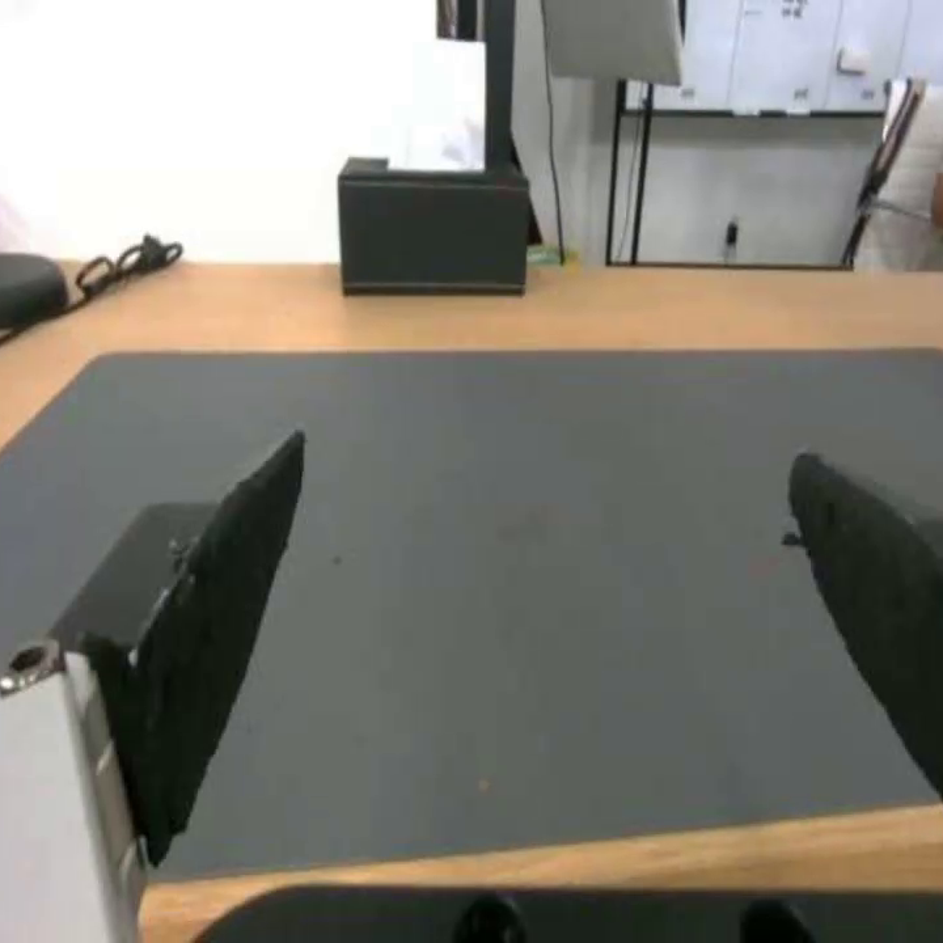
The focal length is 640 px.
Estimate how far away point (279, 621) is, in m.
0.314
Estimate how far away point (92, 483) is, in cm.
39.3
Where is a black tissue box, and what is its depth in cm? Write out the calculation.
Position in the image: (419, 231)
Opposite edges: (341, 226), (527, 226)
Size in the image = 527 - 341 = 186 px
Real size ≈ 20.0 cm
Depth = focal length * real size / size in the image = 640 * 20.0 / 186 = 68.8 cm
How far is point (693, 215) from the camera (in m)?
3.174
